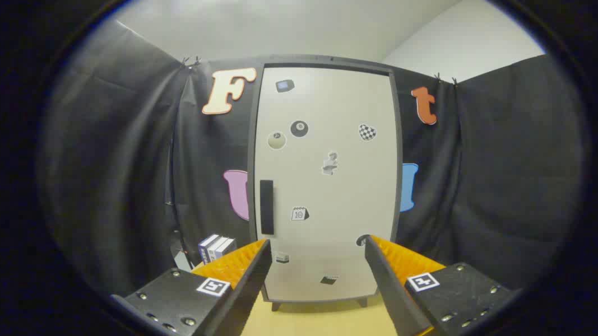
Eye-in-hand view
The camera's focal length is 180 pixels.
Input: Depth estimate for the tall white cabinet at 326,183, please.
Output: 41.1 centimetres
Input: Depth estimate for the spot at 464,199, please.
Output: 71.1 centimetres
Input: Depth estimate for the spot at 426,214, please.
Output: 80.6 centimetres
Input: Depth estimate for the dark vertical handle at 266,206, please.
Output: 40.4 centimetres
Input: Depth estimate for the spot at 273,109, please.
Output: 41.5 centimetres
